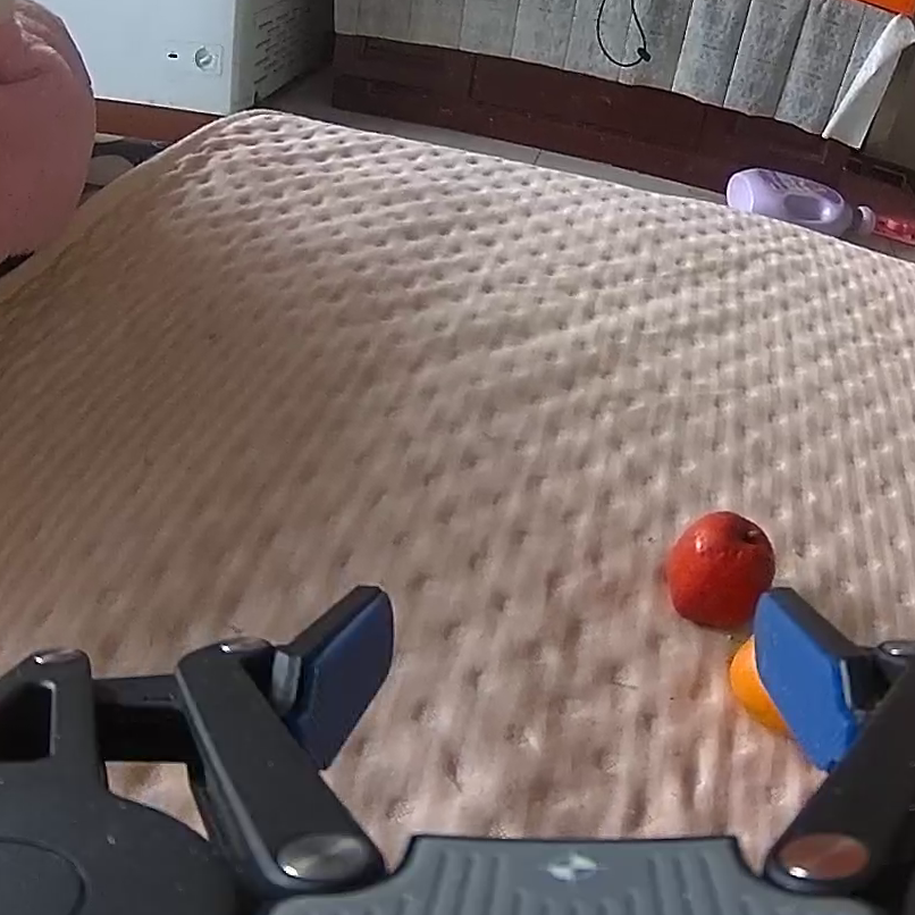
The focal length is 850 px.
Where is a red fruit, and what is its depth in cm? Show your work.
Location: (720, 568)
Edge pixels: (690, 620), (747, 520)
Span in the image = √((747 − 690)² + (620 − 520)²) = 115 px
True span ≈ 3.6 cm
Distance from the camera = focal length × true span ÷ span in the image = 850 × 3.6 ÷ 115 = 26.6 cm
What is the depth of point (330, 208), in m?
0.433
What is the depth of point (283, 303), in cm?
35.4
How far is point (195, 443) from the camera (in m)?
0.278
